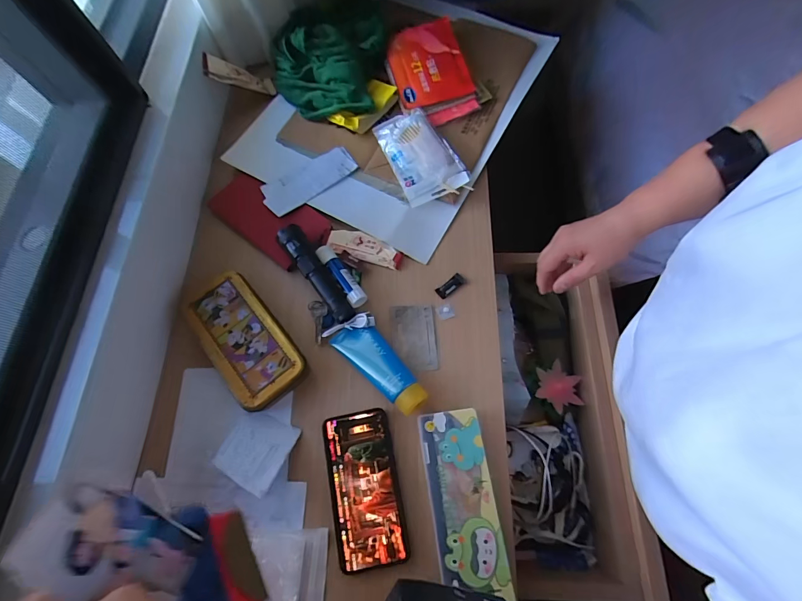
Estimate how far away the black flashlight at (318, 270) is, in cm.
51.2
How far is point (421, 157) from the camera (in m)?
0.575
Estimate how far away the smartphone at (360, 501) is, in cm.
43.6
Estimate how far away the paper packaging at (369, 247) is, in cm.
55.0
